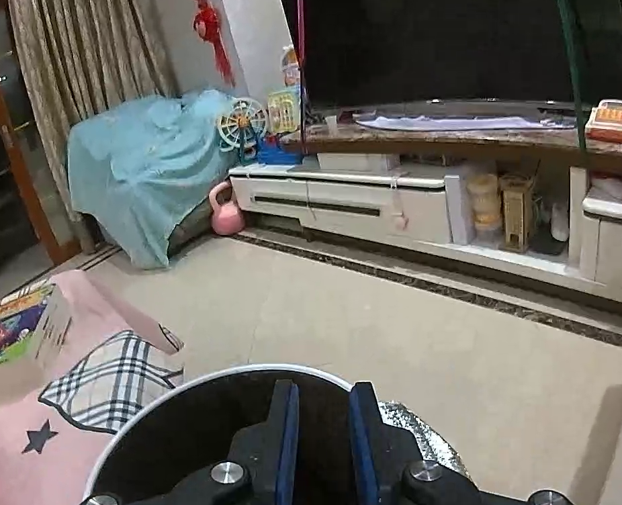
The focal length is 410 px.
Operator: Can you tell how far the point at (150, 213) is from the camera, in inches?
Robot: 71.9in
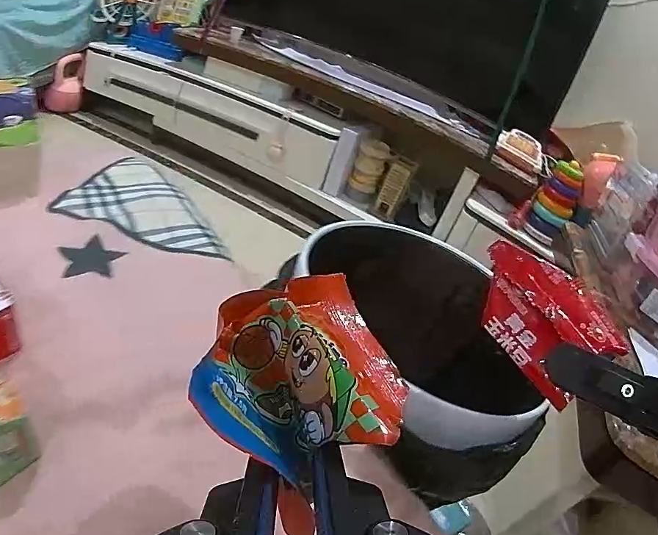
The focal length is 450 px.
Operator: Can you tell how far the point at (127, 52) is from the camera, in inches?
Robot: 58.7in
